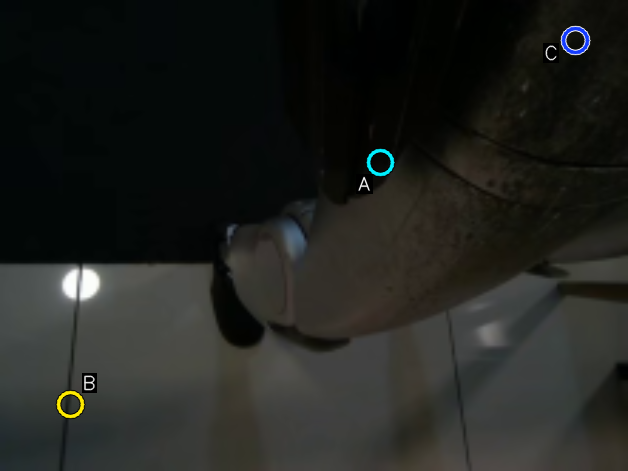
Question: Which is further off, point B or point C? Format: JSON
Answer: {"value": "point B"}

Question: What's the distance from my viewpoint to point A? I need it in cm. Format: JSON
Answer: {"value_cm": 8.8}

